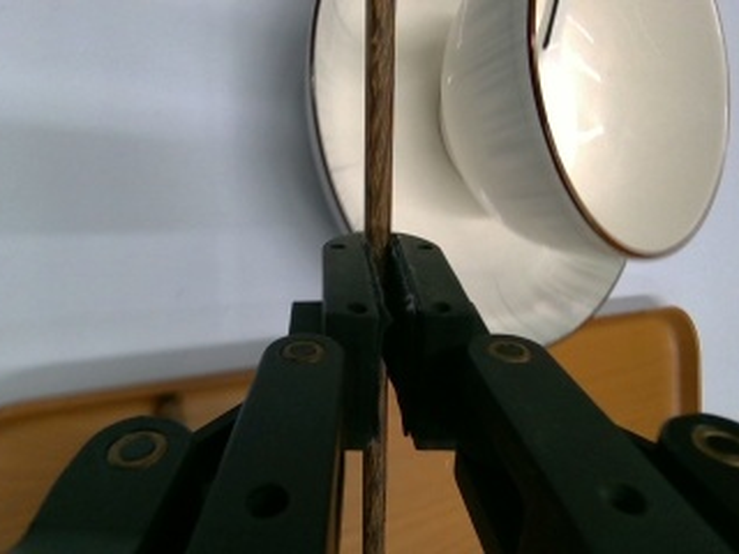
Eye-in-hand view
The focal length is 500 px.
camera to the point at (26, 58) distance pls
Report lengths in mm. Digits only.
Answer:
124
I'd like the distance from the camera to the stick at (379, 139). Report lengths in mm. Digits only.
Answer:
101
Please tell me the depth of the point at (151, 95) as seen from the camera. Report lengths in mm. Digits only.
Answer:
143
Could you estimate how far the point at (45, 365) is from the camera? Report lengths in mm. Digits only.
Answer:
129
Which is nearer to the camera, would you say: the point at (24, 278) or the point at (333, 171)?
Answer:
point at (24, 278)
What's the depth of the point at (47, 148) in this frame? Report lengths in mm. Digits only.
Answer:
127
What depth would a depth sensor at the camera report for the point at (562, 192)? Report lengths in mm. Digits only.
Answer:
140
